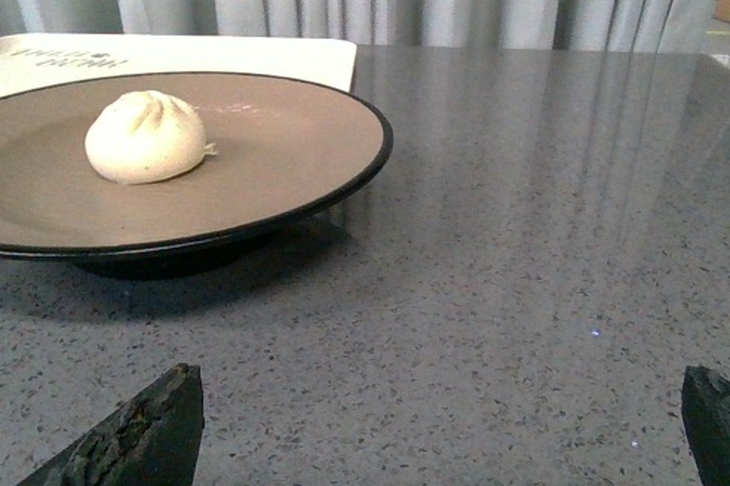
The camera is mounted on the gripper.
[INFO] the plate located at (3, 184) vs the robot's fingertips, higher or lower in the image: higher
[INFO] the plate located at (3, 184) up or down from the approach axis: down
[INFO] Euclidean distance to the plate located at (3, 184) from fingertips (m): 0.248
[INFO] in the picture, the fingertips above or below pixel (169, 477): above
